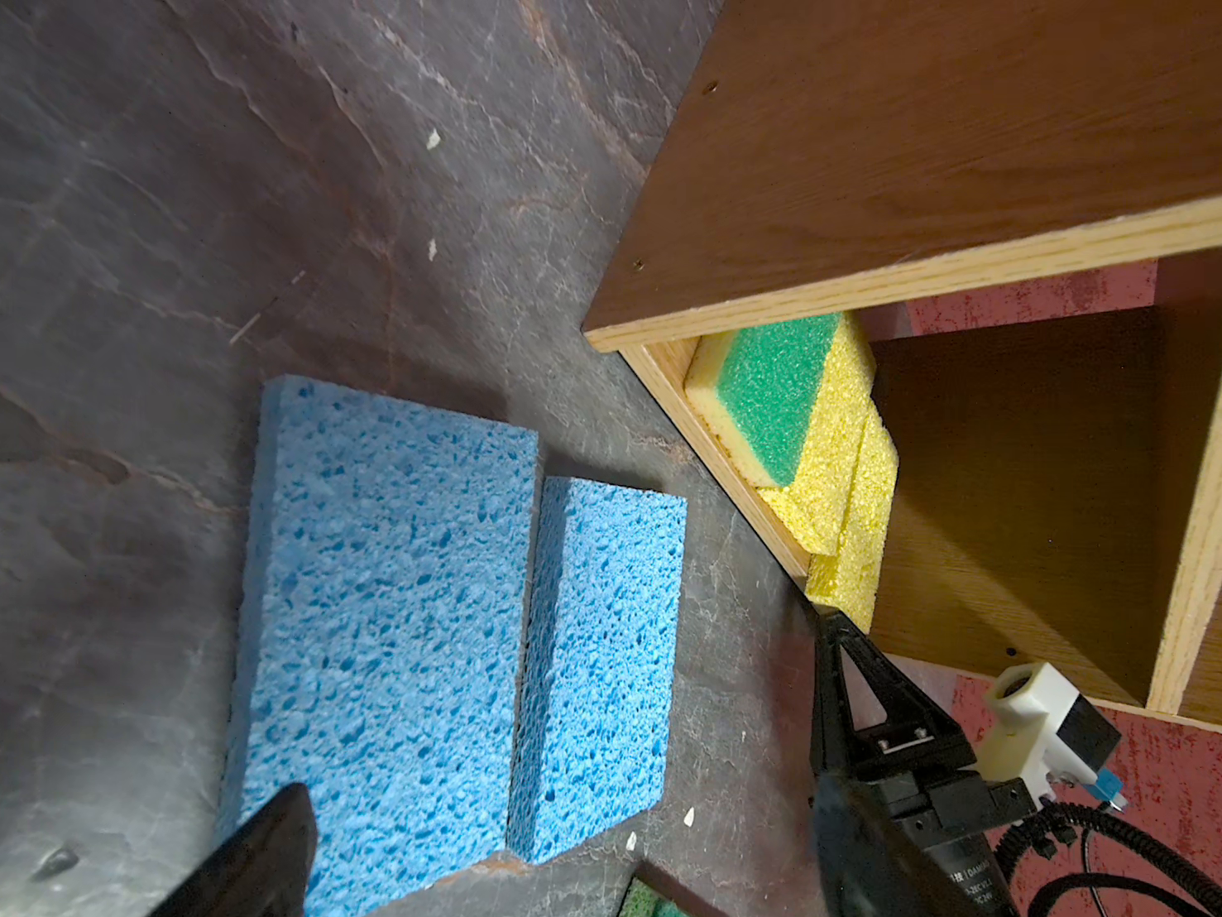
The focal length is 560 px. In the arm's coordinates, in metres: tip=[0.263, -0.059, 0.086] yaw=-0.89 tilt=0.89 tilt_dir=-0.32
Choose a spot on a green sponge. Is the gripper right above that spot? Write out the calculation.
Green sponge: pixel (754, 375)
Where the gripper would land: (371, 706)
Gap right in the image: about 0.150 m
Gap up in the image: about 0.090 m
Image right, in the arm's axes = (cos(yaw), sin(yaw)) = (cos(-0.89), sin(-0.89)) = (0.629, -0.777)
Image up, in the arm's axes = (-sin(yaw), cos(yaw)) = (0.777, 0.629)
Move = gap right * image right + gap up * image up = 0.150 * (0.629, -0.777) + 0.090 * (0.777, 0.629) = (0.164, -0.060) m
Goal = tip + move = (0.263, -0.059) + (0.164, -0.060) = (0.427, -0.119) m
Distance to move = sqrt(0.164^2 + (-0.060)^2) = 0.175 m
Lined up (within 0.02 m)? 0.175 >= 0.02, so no
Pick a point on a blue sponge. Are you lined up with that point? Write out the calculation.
Blue sponge: pixel (611, 533)
Where the gripper would land: (371, 706)
Gap right in the image: about 0.095 m
Gap up in the image: about 0.033 m
Image right, in the arm's axes = (cos(yaw), sin(yaw)) = (cos(-0.89), sin(-0.89)) = (0.629, -0.777)
Image up, in the arm's axes = (-sin(yaw), cos(yaw)) = (0.777, 0.629)
Move = gap right * image right + gap up * image up = 0.095 * (0.629, -0.777) + 0.033 * (0.777, 0.629) = (0.085, -0.053) m
Goal = tip + move = (0.263, -0.059) + (0.085, -0.053) = (0.348, -0.112) m
Distance to move = sqrt(0.085^2 + (-0.053)^2) = 0.100 m
Lined up (within 0.02 m)? 0.100 >= 0.02, so no
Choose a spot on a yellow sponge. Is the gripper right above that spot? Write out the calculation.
Yellow sponge: pixel (843, 578)
Where the gripper would land: (371, 706)
Gap right in the image: about 0.277 m
Gap up in the image: about -0.003 m
Image right, in the arm's axes = (cos(yaw), sin(yaw)) = (cos(-0.89), sin(-0.89)) = (0.629, -0.777)
Image up, in the arm's axes = (-sin(yaw), cos(yaw)) = (0.777, 0.629)
Move = gap right * image right + gap up * image up = 0.277 * (0.629, -0.777) + (-0.003) * (0.777, 0.629) = (0.172, -0.217) m
Goal = tip + move = (0.263, -0.059) + (0.172, -0.217) = (0.435, -0.276) m
Distance to move = sqrt(0.172^2 + (-0.217)^2) = 0.277 m
Lined up (within 0.02 m)? 0.277 >= 0.02, so no
